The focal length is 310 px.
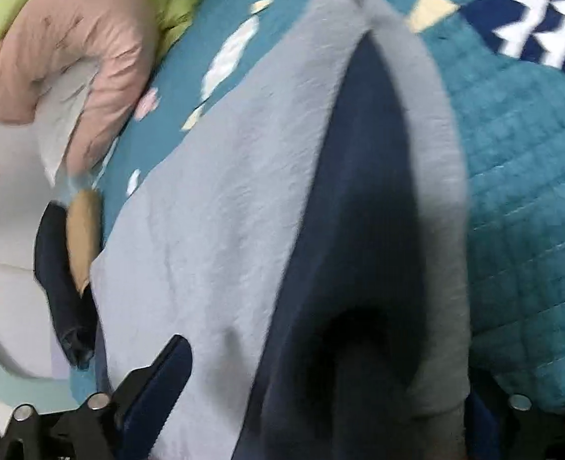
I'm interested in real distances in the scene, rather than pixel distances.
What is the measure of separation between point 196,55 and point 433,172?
387mm

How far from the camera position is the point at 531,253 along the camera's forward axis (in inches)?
3.05

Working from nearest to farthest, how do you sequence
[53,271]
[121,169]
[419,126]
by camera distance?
[419,126], [53,271], [121,169]

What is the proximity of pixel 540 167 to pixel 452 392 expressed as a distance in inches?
3.30

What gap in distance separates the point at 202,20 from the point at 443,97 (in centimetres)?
46.0

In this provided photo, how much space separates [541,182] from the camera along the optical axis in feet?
0.254

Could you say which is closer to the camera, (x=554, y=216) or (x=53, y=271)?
(x=554, y=216)

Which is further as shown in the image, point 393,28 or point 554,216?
point 393,28

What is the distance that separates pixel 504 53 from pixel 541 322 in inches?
4.37

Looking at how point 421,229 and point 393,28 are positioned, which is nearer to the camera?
point 421,229

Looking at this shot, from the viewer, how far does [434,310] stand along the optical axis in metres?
0.090

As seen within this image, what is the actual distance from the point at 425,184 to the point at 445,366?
6.4 centimetres

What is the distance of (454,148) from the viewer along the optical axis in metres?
0.102

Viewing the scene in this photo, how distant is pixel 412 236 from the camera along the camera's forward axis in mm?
98

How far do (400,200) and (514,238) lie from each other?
44 mm

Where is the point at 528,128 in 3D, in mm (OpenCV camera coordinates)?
(90, -41, 83)

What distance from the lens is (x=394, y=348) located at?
90 mm

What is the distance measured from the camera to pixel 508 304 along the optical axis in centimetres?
8.0

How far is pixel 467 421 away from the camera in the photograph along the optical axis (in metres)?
0.071

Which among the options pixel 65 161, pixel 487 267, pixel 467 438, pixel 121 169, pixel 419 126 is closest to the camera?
pixel 467 438

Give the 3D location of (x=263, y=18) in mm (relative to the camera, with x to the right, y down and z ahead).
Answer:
(-24, -217, 261)

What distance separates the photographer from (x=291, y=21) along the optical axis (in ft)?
0.724

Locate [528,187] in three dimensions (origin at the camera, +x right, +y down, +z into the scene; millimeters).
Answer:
(85, -17, 81)
